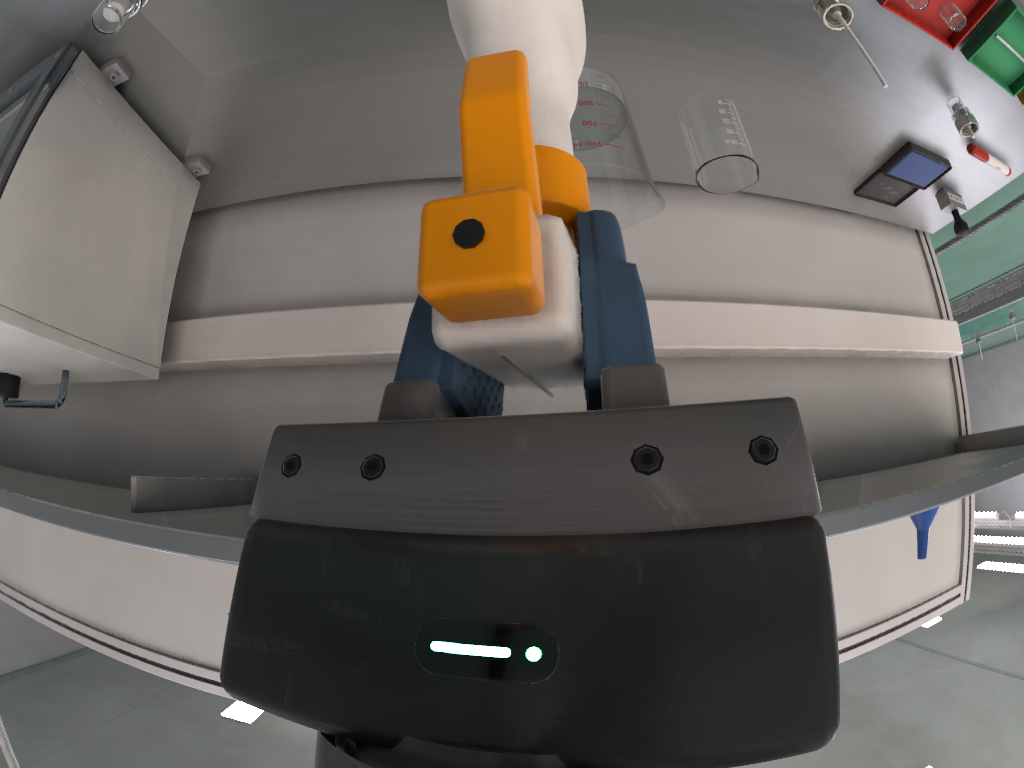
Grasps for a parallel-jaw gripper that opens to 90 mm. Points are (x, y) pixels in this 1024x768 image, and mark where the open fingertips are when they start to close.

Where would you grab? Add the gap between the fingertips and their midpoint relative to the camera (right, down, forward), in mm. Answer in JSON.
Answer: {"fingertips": [[677, 148], [756, 130]], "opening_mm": 88, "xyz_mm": [209, -250, 380]}

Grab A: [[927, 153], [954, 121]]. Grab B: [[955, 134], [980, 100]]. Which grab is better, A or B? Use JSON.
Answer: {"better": "B", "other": "finger_hits_object"}

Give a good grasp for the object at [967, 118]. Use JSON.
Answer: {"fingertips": [[947, 125], [977, 108]]}

